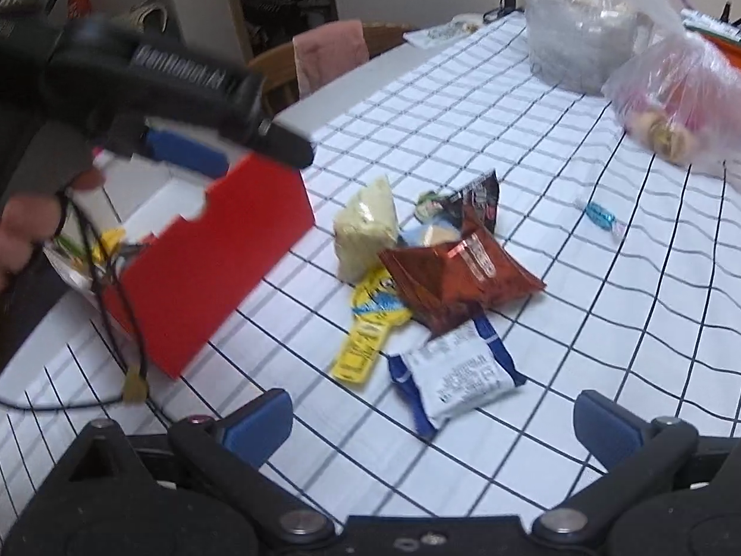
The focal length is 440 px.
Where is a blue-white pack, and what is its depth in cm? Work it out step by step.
Location: (457, 371)
Edges: (405, 400), (502, 343)
Size in pixels = √((502 - 405)² + (400 - 343)²) = 113 px
True size ≈ 7.8 cm
Depth = focal length × true size / size in pixels = 440 × 7.8 / 113 = 30.4 cm
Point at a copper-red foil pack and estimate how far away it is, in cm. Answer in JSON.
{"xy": [457, 275], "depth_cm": 30.8}
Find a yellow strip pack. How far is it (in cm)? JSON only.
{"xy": [370, 329], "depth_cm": 32.6}
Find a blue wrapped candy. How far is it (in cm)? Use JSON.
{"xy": [602, 216], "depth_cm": 39.7}
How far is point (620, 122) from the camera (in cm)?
51.3
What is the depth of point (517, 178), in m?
0.454
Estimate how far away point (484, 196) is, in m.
0.376
